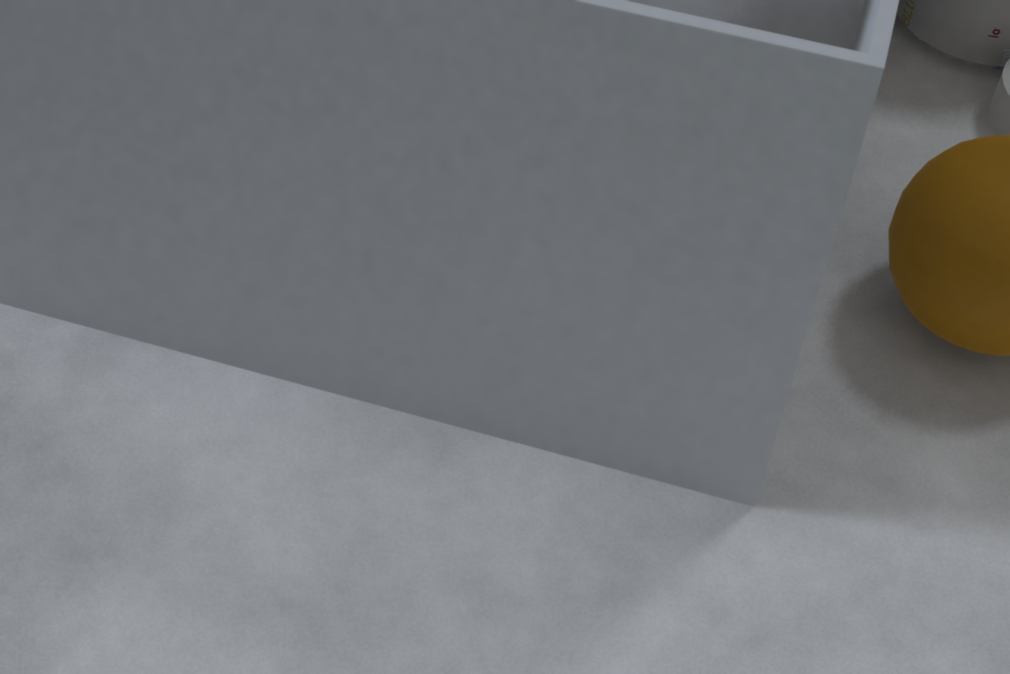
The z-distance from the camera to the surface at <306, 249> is 43.8 centimeters.
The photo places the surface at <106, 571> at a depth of 43.8 centimeters.
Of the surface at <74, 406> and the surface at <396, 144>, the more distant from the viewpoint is the surface at <74, 406>.
